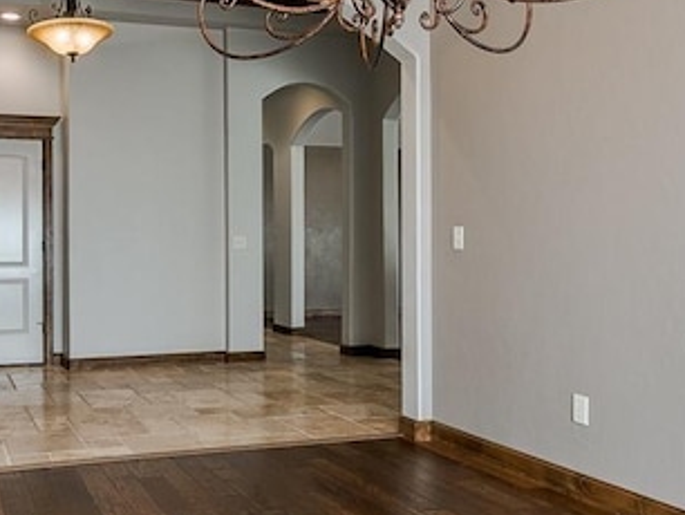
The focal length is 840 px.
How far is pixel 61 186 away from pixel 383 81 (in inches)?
129

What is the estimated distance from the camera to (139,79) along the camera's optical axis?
7396 millimetres

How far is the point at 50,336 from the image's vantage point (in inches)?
296

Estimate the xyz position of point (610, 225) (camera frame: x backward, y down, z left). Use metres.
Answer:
(-3.64, -0.14, -1.08)

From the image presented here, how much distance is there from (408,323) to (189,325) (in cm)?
331

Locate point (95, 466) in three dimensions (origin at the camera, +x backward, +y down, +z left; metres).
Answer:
(-4.08, 1.03, 1.22)

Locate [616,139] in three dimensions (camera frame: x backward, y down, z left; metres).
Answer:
(-3.60, -0.48, -1.10)

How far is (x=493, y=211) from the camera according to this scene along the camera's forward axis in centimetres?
433

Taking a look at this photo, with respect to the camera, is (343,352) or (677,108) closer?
(677,108)

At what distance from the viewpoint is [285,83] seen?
26.3ft

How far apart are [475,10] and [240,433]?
2.94m

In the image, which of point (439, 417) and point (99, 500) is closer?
point (99, 500)

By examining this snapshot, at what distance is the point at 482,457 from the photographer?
14.5 feet

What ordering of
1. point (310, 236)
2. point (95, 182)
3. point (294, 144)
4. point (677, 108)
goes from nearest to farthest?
point (677, 108) < point (95, 182) < point (294, 144) < point (310, 236)

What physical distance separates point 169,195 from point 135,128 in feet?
2.23

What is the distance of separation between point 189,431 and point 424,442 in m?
1.35

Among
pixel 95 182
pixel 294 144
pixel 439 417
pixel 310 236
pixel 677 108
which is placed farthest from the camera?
pixel 310 236

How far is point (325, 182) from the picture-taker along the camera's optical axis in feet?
44.4

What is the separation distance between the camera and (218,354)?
7.81m

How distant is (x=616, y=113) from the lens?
3.59 meters

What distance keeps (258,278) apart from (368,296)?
1.15 m

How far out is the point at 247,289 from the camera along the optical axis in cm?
791

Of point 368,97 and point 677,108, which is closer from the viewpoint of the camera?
point 677,108
